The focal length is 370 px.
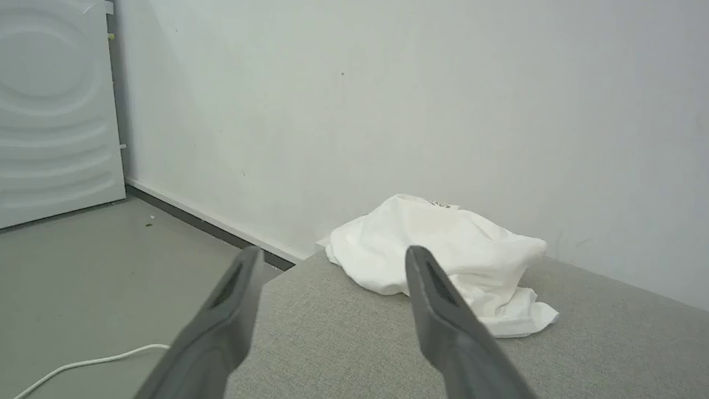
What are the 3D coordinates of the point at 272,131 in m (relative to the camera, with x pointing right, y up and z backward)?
(-0.226, 0.185, -1.006)

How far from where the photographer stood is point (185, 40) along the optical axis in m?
1.099

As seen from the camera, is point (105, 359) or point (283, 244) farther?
point (283, 244)

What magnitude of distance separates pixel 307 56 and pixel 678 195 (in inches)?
30.40

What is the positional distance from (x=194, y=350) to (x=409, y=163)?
76.6cm

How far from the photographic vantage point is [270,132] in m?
1.011

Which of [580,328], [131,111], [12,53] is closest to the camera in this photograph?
[580,328]

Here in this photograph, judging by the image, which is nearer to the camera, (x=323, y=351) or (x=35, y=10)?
(x=323, y=351)

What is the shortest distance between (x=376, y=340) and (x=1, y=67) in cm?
134.7

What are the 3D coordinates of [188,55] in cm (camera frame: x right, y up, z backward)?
(-51.3, 44.4, -111.2)

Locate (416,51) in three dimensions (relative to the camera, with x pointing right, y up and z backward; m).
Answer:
(0.123, 0.295, -0.734)

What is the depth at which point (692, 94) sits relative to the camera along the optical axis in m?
0.528

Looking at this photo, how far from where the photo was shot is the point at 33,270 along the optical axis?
0.997 m

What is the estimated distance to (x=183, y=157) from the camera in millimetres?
1276

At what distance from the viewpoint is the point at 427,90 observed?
2.441ft

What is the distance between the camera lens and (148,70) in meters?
1.255

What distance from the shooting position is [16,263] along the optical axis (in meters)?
1.021

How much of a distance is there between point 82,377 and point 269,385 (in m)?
0.640

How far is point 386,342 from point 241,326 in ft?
0.924

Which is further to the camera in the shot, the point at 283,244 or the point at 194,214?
the point at 194,214

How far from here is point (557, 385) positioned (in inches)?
11.75

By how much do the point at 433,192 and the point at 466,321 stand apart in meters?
0.739

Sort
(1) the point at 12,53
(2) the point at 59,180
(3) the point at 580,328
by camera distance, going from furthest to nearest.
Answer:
(2) the point at 59,180 > (1) the point at 12,53 > (3) the point at 580,328
